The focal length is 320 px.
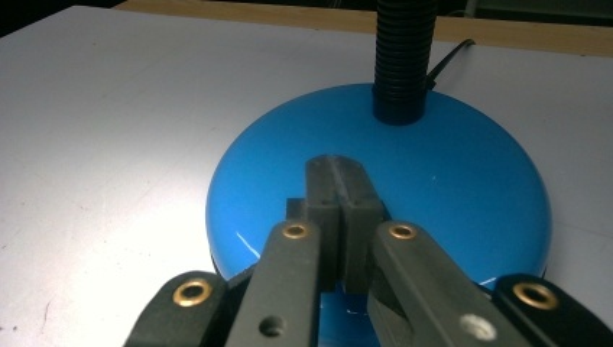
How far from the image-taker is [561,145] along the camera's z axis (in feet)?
0.530

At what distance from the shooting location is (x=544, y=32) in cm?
28.0

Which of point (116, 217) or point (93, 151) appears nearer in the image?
point (116, 217)

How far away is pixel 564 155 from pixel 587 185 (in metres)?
0.020

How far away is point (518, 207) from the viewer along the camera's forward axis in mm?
110

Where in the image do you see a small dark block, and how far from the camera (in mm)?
[292,210], 88 mm

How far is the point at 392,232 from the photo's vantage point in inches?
2.79

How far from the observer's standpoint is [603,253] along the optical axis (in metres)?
0.121

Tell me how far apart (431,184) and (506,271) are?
3.8 centimetres

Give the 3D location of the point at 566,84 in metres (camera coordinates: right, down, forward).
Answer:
(0.164, -0.056, 0.197)

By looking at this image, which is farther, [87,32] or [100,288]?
[87,32]

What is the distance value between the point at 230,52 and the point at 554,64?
251mm

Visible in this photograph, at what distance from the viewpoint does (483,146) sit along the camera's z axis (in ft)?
0.432

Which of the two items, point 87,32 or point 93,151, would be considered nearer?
point 93,151

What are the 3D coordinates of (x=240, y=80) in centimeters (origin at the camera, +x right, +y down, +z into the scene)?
(-5.1, -7.3, 24.8)

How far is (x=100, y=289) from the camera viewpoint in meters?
0.136

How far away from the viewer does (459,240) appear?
0.103 meters
